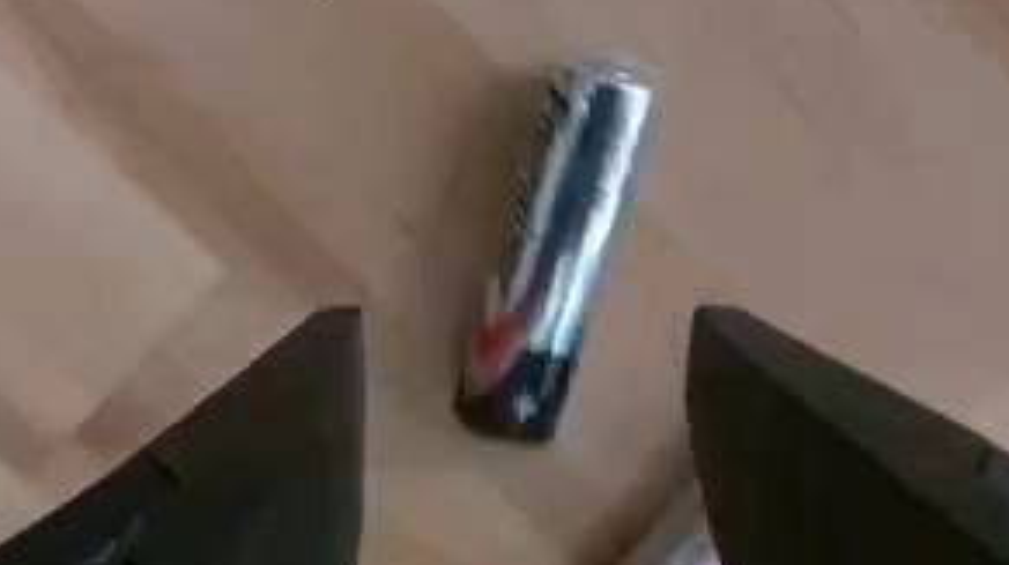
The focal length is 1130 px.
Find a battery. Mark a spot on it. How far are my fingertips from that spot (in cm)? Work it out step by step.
Where the fingertips would meet: pixel (545, 354), depth ≈ 10.9 cm
Battery: pixel (580, 164), depth ≈ 13.8 cm
Forward = object depth - fingertip depth = 13.8 - 10.9 = 2.9 cm
Right of the fingertips ≈ 0.7 cm
Down from the fingertips ≈ -1.8 cm
Straight-line distance = sqrt(forward^2 + right^2 + down^2) = sqrt(2.9^2 + 0.7^2 + (-1.8)^2) = 3.5 cm
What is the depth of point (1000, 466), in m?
0.072
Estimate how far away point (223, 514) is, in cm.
6.6
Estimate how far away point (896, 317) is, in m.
0.148
